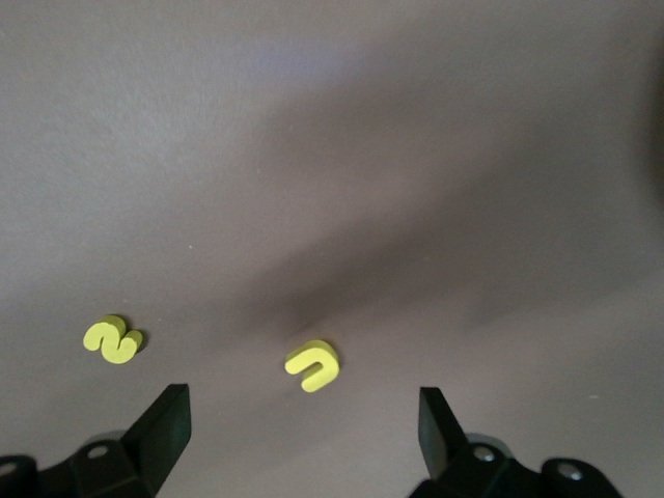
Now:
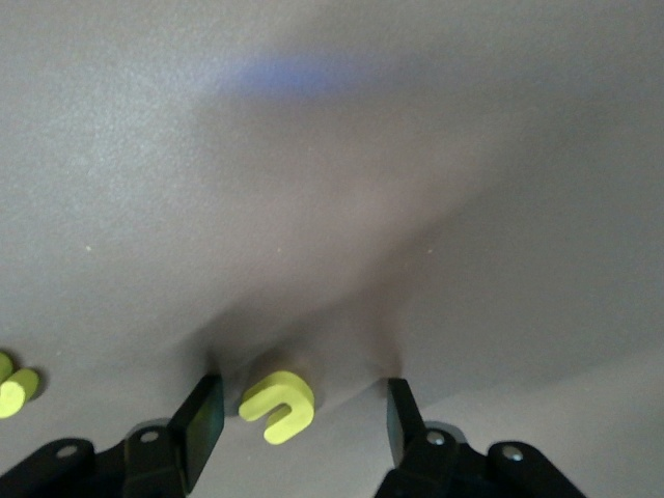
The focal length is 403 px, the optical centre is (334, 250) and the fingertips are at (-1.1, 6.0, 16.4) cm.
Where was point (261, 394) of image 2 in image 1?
[302, 355]
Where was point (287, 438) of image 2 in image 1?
[319, 387]
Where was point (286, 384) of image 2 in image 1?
[320, 347]
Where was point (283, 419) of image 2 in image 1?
[316, 374]
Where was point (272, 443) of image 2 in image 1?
[307, 391]
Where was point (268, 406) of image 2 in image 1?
[306, 363]
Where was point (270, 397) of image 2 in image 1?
[307, 357]
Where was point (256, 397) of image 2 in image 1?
[298, 357]
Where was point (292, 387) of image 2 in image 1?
[324, 350]
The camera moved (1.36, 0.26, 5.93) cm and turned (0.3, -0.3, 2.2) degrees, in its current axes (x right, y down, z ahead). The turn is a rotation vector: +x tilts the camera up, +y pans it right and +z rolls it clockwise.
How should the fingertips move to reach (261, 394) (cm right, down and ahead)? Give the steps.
Same point in image 1: (302, 355)
Lens distortion: small
With the camera's turn undone = (302, 355) rotated by (-0.3, 0.3, -2.2) degrees = (308, 358)
Disparity in x = 308 - 261 = 47 px
Pixels from centre = 308 - 334 = -26 px
Depth = (focal length * move right - pixels from centre * move ahead) / disparity = (403 * 1.36 - (-26) * 5.93) / 47 = (548.08 - (-154.18)) / 47 = 702.26 / 47 = 14.9 cm
Right of the camera = (x - centre x) * depth / focal length = (261 - 334) * 14.9 / 403 = -2.7 cm
Down from the camera = (y - centre y) * depth / focal length = (394 - 250) * 14.9 / 403 = 5.3 cm
Offset = (right, down, depth) - fingertips = (-2.7, 5.3, 14.9) - (-1.1, 6.0, 16.4) = (-1.6, -0.7, -1.5) cm
Between the fingers? yes
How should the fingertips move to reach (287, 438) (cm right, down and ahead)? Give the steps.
Same point in image 1: (319, 387)
Lens distortion: small
With the camera's turn undone = (319, 387) rotated by (-0.3, 0.3, -2.2) degrees = (326, 390)
Disparity in y = 390 - 438 = -48 px
Pixels from centre = 390 - 250 = 140 px
Depth = (focal length * move down - pixels from centre * move ahead) / disparity = (403 * 0.26 - 140 * 5.93) / (-48) = (104.78 - 830.2) / (-48) = -725.42 / (-48) = 15.1 cm
Right of the camera = (x - centre x) * depth / focal length = (287 - 334) * 15.1 / 403 = -1.8 cm
Down from the camera = (y - centre y) * depth / focal length = (438 - 250) * 15.1 / 403 = 7.0 cm
Offset = (right, down, depth) - fingertips = (-1.8, 7.0, 15.1) - (-1.1, 6.0, 16.4) = (-0.7, 1.0, -1.3) cm
Between the fingers? yes
